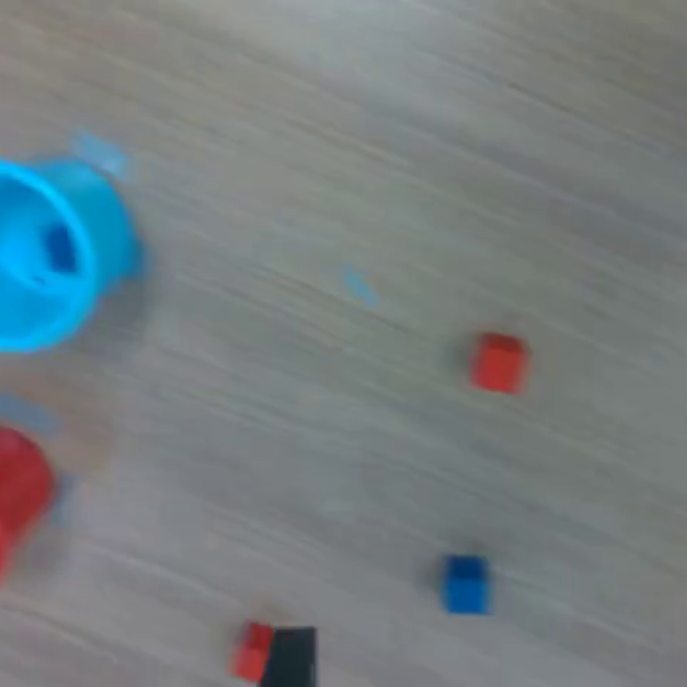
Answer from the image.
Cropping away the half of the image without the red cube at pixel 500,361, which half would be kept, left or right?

right

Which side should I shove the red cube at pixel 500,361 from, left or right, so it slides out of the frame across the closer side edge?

left

